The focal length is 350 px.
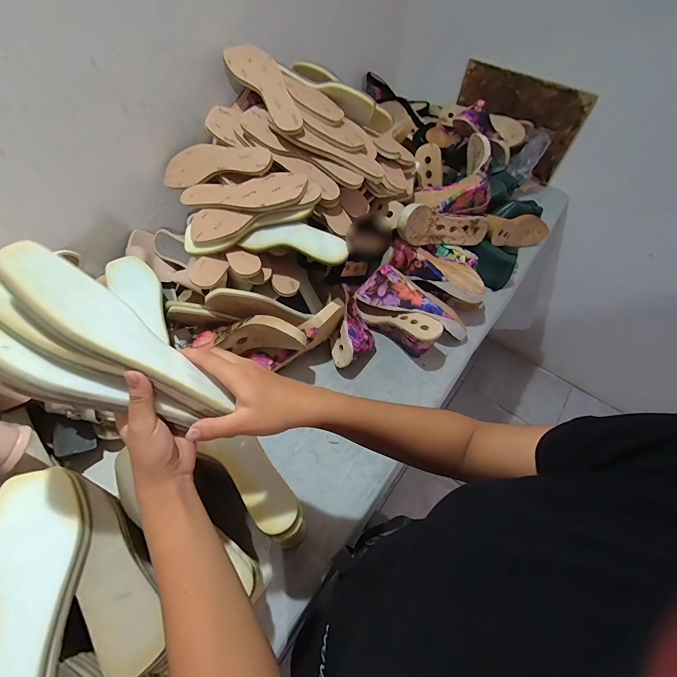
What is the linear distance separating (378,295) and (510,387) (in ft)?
3.792

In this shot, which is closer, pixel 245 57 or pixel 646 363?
pixel 245 57

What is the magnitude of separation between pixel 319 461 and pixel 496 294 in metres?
0.587

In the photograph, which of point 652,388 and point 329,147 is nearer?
point 329,147

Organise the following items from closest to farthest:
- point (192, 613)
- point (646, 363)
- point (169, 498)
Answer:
1. point (192, 613)
2. point (169, 498)
3. point (646, 363)

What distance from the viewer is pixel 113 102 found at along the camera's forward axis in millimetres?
612

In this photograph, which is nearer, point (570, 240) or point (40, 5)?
point (40, 5)

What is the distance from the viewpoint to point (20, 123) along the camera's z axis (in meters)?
0.526

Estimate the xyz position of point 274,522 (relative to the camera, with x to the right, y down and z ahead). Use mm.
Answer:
(-71, 206, 395)

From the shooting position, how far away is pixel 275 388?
0.340 m

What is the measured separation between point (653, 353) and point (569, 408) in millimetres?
375

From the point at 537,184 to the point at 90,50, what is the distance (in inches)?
47.11

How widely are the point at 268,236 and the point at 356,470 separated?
434 millimetres

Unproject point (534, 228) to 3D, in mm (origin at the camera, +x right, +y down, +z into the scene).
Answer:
(520, -293, 936)

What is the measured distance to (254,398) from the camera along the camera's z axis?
32.7cm

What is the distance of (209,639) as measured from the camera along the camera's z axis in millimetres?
267

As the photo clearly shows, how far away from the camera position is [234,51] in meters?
0.682

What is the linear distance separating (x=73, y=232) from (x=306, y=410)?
0.622 metres

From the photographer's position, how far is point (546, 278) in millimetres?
1340

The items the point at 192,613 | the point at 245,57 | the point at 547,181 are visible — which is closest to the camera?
the point at 192,613

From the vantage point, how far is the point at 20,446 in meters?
0.429

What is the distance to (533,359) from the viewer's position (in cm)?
164.3

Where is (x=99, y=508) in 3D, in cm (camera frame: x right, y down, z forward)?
(-26.6, 18.9, 39.3)
